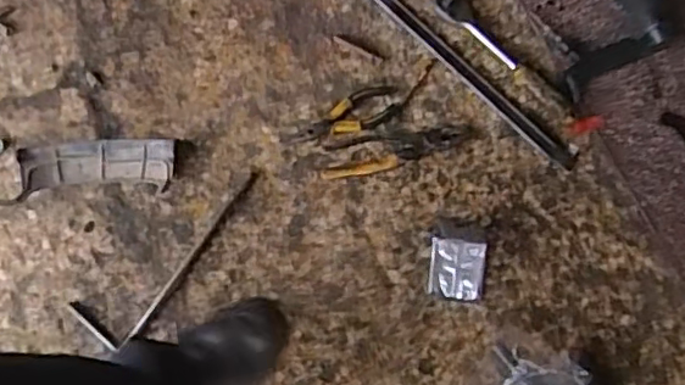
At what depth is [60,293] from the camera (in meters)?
0.900

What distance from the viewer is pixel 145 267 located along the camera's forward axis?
0.905 m

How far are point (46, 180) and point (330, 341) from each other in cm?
43.4

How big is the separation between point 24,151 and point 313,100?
0.394 metres

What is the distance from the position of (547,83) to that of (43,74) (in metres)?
0.706

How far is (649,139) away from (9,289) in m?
0.882

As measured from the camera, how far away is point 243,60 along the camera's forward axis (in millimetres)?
963

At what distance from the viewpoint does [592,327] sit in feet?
2.896

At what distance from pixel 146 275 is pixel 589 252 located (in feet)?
1.915

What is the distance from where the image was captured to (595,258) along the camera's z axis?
898 millimetres

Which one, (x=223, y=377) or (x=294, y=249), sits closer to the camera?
(x=223, y=377)

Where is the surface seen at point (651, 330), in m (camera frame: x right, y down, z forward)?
(0.399, 0.179, 0.883)

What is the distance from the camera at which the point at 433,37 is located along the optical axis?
3.176 feet

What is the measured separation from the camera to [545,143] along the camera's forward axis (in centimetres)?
93.5

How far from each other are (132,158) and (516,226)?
528mm

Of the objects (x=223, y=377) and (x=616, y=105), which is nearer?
(x=223, y=377)

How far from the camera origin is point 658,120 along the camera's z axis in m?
0.942

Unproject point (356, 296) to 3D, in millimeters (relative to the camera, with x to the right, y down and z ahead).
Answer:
(18, 136, 891)

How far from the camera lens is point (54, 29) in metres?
0.977

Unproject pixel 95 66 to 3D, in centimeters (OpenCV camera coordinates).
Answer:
(-34.8, -17.8, 96.5)

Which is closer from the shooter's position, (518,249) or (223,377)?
(223,377)
